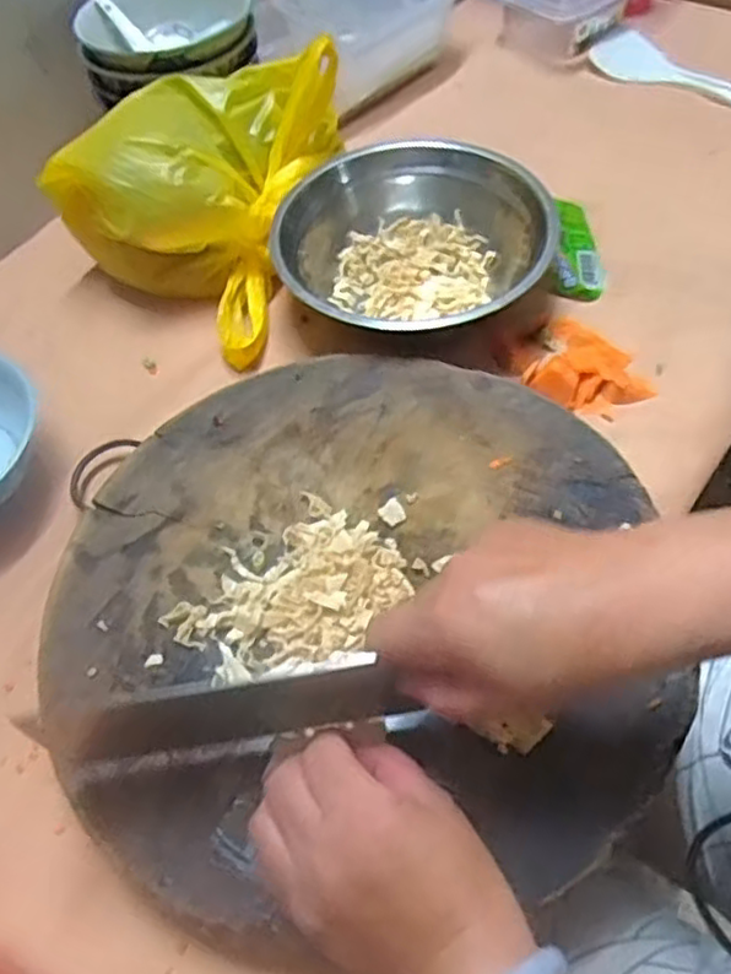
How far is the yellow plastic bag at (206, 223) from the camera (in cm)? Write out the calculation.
Edges: (242, 67), (242, 371)
True size: about 24.4 cm
Apparent size = 371 - 67 = 304 px
Focal length: about 780 px
Distance = focal length * true size / apparent size = 780 * 24.4 / 304 = 62.6 cm
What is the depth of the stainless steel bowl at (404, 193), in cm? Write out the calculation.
Edges: (269, 236), (560, 236)
True size: about 22.4 cm
Apparent size = 560 - 269 = 291 px
Distance = focal length * true size / apparent size = 780 * 22.4 / 291 = 60.0 cm
